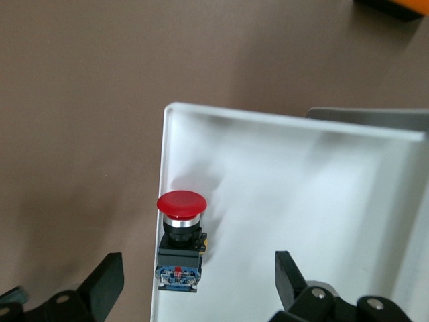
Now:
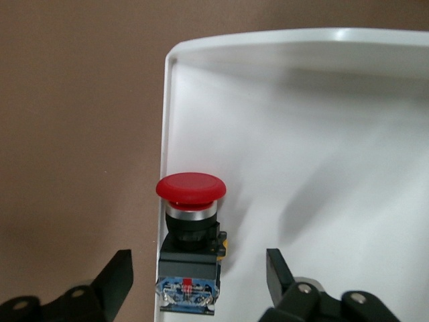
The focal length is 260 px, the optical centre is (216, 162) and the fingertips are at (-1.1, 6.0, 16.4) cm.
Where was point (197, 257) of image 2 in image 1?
[185, 252]
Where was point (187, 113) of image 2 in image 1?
[179, 147]
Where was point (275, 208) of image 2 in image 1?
[242, 216]
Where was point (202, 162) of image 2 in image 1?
[190, 182]
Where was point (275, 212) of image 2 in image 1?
[242, 219]
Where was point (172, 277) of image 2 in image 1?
[167, 266]
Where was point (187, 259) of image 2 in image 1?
[178, 253]
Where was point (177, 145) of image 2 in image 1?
[172, 170]
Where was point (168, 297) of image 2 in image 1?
[164, 280]
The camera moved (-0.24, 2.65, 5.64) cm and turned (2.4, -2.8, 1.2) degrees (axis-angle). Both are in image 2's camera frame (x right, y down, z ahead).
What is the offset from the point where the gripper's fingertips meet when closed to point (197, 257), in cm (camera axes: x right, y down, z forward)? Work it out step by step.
Match in image 1: (185, 252)
Lens distortion: small
Without the rotation = (185, 252) rotated by (-2.4, 2.8, -1.2) degrees = (199, 264)
Parallax in y = 264 - 257 = 7 px, too small to triangulate
Depth by eye ≈ 14.5 cm
Right of the camera = (x - centre x) * depth / focal length = (197 - 216) * 14.5 / 260 = -1.1 cm
Down from the camera = (y - centre y) * depth / focal length = (257 - 162) * 14.5 / 260 = 5.3 cm
From the fingertips = (right, down, depth) - fingertips = (-1.1, 5.3, 14.5) - (-1.1, 6.0, 16.4) = (0.0, -0.7, -1.9) cm
Between the fingers? yes
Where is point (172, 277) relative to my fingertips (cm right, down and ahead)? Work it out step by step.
Match in image 1: (167, 266)
Lens distortion: small, but there's too little parallax to triangulate reliably
Depth by eye ≈ 14.5 cm
Right of the camera = (x - centre x) * depth / focal length = (172 - 216) * 14.5 / 260 = -2.5 cm
Down from the camera = (y - centre y) * depth / focal length = (277 - 162) * 14.5 / 260 = 6.4 cm
From the fingertips = (right, down, depth) - fingertips = (-2.5, 6.4, 14.5) - (-1.1, 6.0, 16.4) = (-1.4, 0.4, -1.9) cm
Between the fingers? yes
